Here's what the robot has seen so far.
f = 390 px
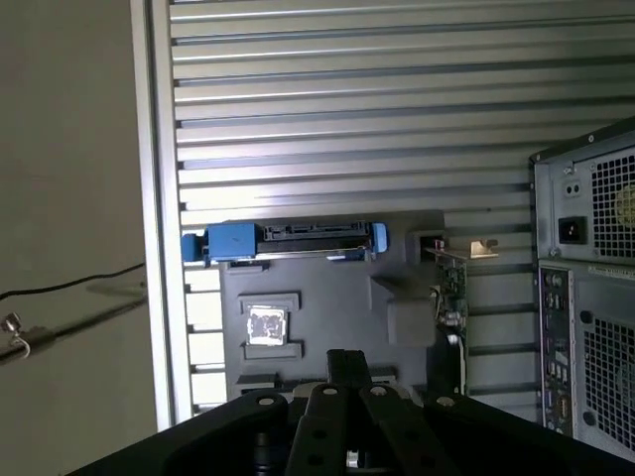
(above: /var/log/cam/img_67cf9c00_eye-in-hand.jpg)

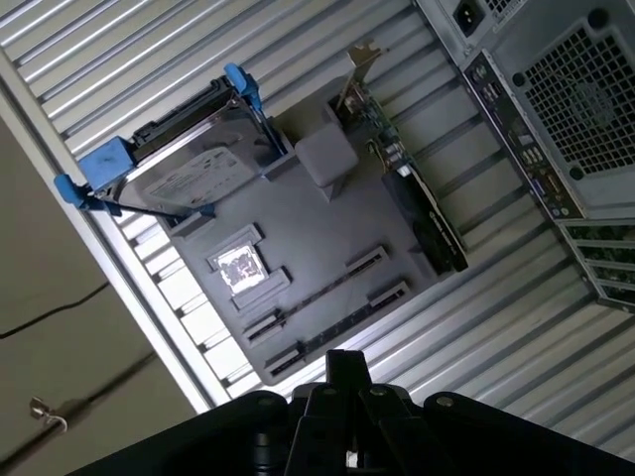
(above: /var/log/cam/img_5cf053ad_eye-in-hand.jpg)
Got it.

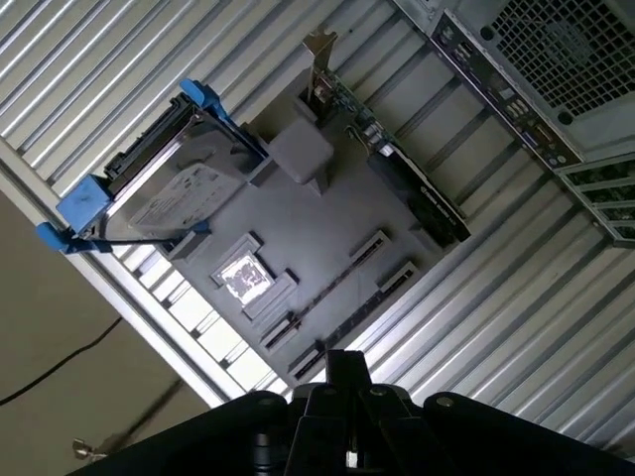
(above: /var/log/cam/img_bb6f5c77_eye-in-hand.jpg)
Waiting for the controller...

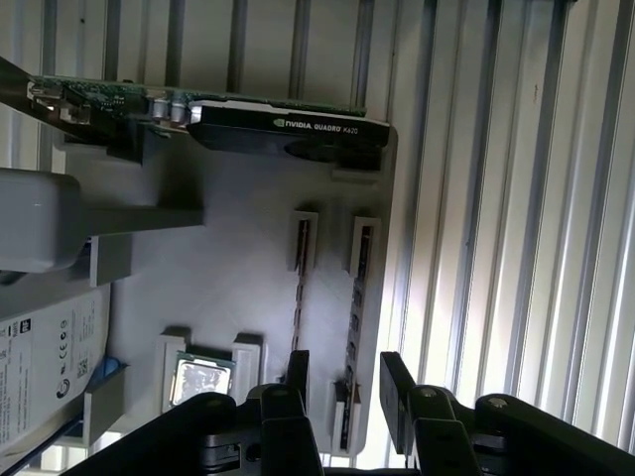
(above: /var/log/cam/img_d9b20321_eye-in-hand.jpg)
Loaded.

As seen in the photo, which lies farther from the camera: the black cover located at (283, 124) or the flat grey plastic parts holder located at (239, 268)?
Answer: The flat grey plastic parts holder.
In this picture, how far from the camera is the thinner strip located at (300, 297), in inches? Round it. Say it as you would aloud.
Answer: Ten inches.
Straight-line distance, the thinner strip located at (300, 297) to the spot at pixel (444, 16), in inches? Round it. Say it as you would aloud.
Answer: Eight inches.
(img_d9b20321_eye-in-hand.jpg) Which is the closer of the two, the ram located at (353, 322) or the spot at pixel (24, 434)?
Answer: The spot at pixel (24, 434).
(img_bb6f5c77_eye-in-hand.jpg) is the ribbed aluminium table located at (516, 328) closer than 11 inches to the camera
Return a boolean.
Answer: False
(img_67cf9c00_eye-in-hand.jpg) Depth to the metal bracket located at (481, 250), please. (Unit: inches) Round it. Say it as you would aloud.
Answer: Ten inches.
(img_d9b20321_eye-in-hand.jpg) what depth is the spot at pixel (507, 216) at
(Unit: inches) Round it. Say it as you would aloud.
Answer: Ten inches.
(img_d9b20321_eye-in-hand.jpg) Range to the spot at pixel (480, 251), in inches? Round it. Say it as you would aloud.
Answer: Ten inches.
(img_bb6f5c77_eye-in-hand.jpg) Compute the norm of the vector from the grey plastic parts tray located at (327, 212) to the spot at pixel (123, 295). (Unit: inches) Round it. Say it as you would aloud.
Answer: Eight inches.
